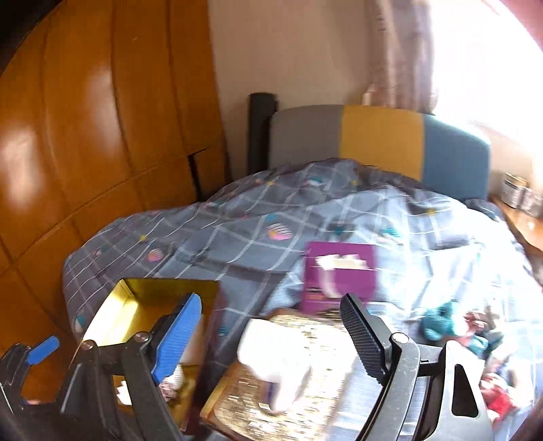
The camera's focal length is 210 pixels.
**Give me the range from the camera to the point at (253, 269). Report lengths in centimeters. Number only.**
45.0

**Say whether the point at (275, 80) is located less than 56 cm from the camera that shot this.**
no

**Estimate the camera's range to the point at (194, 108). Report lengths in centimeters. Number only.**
108.9

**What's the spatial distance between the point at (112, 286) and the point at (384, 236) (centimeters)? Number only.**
76.9

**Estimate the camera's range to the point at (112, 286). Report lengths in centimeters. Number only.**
44.9

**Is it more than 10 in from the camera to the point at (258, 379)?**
no

